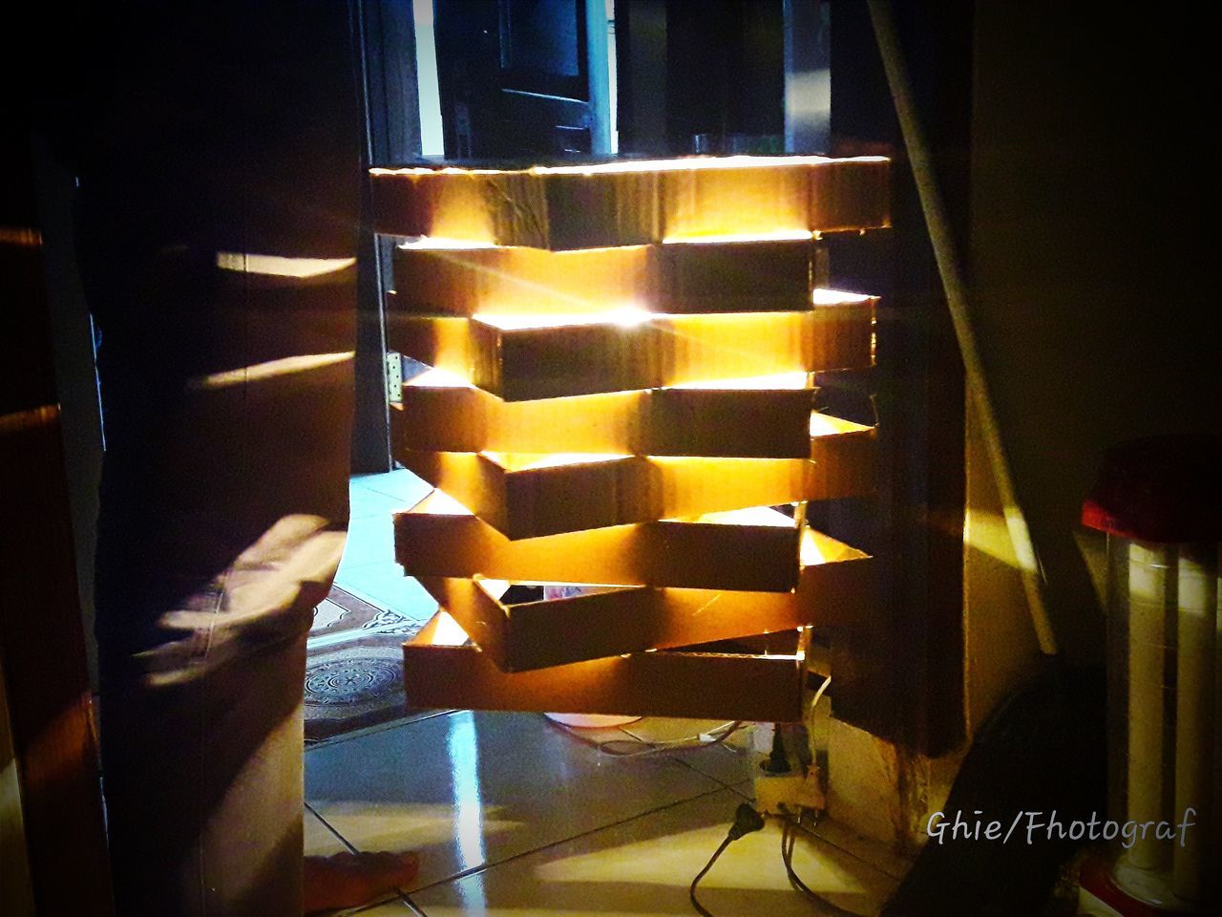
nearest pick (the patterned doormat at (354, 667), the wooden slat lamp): The wooden slat lamp.
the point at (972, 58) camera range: 159 centimetres.
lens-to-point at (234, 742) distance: 139 centimetres.
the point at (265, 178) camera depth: 136 centimetres.
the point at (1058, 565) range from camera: 173 centimetres.
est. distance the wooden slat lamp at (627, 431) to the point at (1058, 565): 47 centimetres.
